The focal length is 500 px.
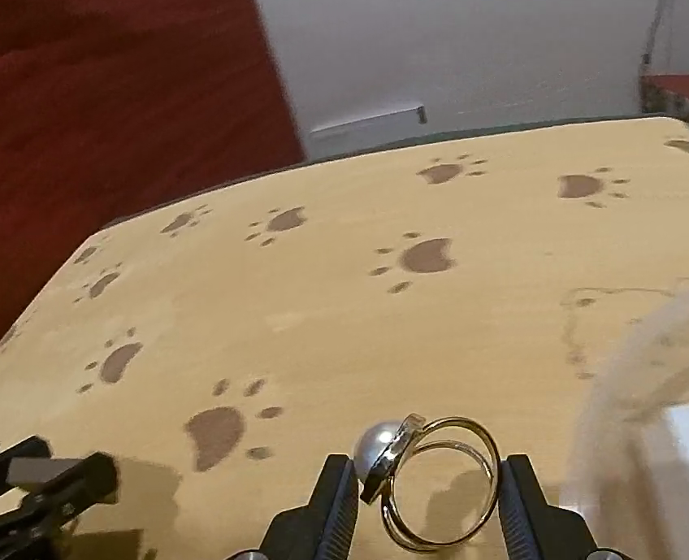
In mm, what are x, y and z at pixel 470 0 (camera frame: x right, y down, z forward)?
(367, -934, 1436)

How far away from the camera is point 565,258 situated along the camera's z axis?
0.30m

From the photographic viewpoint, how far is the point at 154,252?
517 mm

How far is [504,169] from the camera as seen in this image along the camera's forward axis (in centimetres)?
42.2

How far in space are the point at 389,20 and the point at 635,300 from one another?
5.115 feet

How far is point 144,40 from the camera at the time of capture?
0.91 metres

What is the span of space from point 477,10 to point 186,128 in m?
1.02

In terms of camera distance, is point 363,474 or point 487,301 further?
point 487,301

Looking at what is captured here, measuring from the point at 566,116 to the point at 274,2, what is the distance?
109.2 centimetres

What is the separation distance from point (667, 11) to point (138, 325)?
1779mm

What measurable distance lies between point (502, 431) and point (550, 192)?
0.757ft

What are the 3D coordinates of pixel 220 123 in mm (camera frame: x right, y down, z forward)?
(-321, -395, 1206)

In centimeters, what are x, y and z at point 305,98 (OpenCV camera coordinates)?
(-15.9, -65.6, 174.1)

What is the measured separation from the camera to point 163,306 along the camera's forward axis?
40.8 cm

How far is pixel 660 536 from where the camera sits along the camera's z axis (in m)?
0.12

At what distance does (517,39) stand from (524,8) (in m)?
0.11

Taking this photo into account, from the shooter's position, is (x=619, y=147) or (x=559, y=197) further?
(x=619, y=147)

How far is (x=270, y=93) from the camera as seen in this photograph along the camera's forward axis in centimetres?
156.8

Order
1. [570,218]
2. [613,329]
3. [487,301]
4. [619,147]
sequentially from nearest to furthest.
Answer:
[613,329], [487,301], [570,218], [619,147]

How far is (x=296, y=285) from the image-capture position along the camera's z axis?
364 millimetres

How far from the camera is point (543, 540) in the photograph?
75 millimetres

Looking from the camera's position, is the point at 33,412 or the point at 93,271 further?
the point at 93,271

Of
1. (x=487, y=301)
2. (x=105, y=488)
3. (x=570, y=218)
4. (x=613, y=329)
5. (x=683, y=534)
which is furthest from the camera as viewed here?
(x=570, y=218)
